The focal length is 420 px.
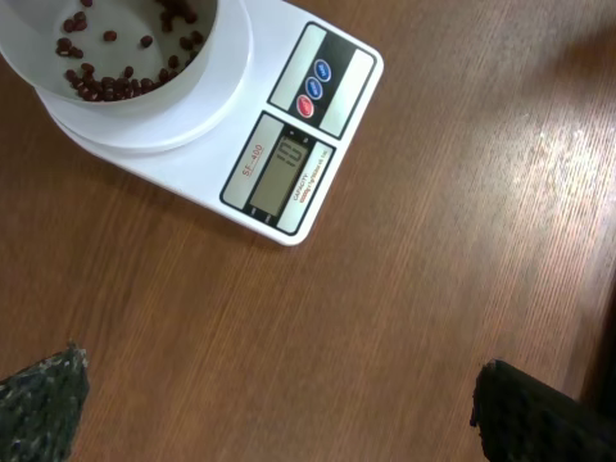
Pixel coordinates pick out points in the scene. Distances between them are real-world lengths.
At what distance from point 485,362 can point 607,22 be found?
0.917ft

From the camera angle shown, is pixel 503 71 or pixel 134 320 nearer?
pixel 134 320

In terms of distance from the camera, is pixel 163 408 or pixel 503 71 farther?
pixel 503 71

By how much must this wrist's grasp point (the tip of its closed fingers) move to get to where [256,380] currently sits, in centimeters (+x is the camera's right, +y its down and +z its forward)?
(-2.9, 6.5, 17.8)

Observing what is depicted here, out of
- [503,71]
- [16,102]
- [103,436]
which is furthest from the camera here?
[503,71]

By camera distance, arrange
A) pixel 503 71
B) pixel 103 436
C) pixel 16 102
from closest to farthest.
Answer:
pixel 103 436 → pixel 16 102 → pixel 503 71

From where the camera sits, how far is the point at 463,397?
0.28 meters

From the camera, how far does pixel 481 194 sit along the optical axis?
0.30 meters

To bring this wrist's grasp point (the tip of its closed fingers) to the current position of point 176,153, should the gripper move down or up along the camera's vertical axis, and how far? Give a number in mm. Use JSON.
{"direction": "up", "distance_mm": 84}

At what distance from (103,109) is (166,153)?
0.05 metres

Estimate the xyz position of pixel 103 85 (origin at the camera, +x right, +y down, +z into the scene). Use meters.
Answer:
(-0.125, -0.089, 0.247)

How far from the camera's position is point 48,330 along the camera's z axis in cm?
26.6

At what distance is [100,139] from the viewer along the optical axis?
0.817 feet

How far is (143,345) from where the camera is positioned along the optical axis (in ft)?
0.89

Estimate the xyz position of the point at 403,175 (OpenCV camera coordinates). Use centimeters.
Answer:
(6.8, -4.0, 30.2)

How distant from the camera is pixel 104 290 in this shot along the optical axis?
0.27m

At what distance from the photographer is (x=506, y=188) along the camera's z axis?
1.006 feet

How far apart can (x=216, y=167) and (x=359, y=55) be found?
128mm

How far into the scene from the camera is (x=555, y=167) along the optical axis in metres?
0.31

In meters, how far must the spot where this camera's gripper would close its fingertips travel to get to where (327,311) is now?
0.19

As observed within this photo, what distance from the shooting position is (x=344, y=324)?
283 mm

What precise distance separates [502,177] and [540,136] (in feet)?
0.15

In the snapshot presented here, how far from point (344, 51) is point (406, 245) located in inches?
5.58

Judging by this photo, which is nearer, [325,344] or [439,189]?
[325,344]

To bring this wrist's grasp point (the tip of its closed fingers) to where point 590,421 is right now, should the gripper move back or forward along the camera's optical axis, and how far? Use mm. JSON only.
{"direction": "back", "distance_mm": 27}

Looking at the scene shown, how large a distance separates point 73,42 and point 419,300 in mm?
279

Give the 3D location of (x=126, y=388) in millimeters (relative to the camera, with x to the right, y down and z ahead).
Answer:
(-118, 103, 265)
